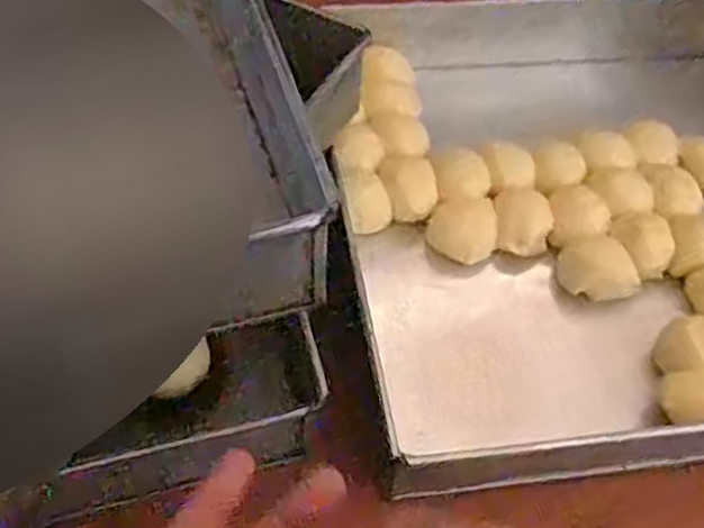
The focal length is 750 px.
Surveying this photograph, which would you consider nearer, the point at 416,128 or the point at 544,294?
the point at 544,294

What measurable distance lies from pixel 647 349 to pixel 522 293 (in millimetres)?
92

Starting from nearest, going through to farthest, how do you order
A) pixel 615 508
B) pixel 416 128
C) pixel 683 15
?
pixel 615 508, pixel 416 128, pixel 683 15

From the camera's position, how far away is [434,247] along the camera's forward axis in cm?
55.5

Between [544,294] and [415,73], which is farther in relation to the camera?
[415,73]

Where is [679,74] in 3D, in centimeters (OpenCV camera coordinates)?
(31.1, -18.0, 71.6)

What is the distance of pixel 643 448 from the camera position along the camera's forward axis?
45.4 centimetres

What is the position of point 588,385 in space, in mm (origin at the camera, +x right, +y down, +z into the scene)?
(163, 84, 519)

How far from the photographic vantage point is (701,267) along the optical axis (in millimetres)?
542

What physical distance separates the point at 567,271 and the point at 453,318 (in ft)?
0.298

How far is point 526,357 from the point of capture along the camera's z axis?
0.525 m

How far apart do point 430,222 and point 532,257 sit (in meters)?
0.079

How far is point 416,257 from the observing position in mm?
551

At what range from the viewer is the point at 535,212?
1.843 ft

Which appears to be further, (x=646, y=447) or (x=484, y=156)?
(x=484, y=156)

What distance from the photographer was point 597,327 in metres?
0.533

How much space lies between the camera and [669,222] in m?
0.558

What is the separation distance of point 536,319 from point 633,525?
152mm

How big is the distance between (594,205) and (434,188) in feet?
0.391

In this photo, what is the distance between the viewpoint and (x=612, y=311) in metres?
0.535

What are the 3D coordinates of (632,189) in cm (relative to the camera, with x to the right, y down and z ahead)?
(21.6, -5.8, 58.0)

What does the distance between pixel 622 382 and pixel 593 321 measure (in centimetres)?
4.6

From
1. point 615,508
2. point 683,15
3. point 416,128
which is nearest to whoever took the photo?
point 615,508
